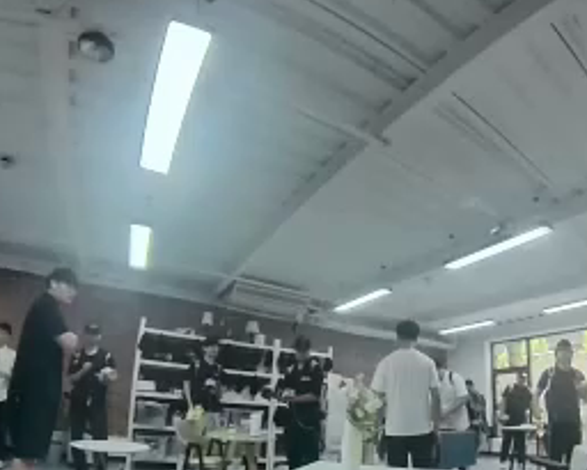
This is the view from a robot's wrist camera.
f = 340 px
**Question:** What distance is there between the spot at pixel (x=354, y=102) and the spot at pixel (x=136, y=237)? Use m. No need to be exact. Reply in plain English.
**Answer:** Roughly 2.4 meters.

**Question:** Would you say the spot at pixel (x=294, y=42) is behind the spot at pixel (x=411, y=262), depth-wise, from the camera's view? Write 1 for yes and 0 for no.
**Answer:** 0

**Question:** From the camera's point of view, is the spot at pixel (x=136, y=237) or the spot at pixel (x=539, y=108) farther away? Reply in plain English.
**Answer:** That would be the spot at pixel (x=136, y=237).

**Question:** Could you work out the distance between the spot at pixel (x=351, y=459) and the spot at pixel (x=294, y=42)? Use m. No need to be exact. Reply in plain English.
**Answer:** roughly 2.1 meters

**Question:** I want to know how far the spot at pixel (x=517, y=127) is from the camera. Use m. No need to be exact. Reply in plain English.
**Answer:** Approximately 2.3 meters.

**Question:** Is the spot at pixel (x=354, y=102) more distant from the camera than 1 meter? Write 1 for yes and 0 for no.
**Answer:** 1

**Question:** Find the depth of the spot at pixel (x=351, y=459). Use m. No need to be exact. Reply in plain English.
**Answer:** Looks like 1.0 meters.

